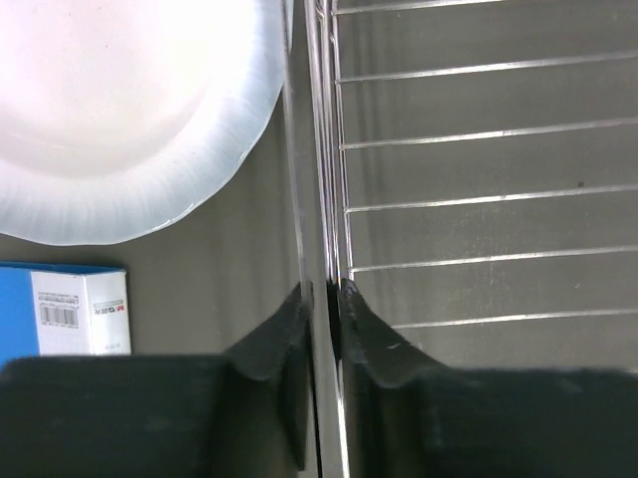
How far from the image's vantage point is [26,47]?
186 millimetres

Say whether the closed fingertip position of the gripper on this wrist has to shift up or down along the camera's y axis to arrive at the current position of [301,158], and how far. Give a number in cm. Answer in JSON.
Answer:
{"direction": "up", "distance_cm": 6.3}

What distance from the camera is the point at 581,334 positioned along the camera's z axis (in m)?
0.23

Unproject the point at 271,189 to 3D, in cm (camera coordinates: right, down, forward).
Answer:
(-2.9, -2.7, 21.4)

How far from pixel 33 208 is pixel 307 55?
15.3 centimetres

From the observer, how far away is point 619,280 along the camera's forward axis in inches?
8.68

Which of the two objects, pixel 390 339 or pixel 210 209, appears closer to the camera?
pixel 390 339

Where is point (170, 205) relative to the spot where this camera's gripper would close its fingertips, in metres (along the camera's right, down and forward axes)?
(-0.071, -0.035, 0.029)

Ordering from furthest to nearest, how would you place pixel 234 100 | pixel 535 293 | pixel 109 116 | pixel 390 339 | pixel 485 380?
pixel 535 293
pixel 109 116
pixel 234 100
pixel 390 339
pixel 485 380

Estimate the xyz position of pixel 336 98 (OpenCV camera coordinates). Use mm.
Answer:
(6, -74, 204)

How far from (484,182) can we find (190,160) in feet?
0.50

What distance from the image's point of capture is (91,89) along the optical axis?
0.19m

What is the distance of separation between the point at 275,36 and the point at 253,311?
0.474ft

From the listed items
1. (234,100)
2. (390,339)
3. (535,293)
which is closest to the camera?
(390,339)

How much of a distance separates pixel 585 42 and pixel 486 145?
70 mm

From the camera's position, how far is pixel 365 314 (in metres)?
0.11

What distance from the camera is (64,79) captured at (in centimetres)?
18.9

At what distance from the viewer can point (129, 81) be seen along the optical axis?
0.19m

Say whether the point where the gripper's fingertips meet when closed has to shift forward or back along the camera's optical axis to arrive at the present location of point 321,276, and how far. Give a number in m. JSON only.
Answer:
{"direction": "forward", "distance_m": 0.074}

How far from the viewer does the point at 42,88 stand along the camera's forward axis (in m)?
0.19

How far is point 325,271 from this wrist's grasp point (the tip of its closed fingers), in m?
0.07

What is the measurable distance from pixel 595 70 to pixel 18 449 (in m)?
0.26

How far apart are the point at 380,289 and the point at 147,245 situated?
0.445 feet

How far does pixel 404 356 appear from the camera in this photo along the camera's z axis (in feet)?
0.26

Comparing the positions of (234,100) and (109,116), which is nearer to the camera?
(234,100)

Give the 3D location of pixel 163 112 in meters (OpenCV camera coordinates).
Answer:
(-0.078, -0.062, 0.189)
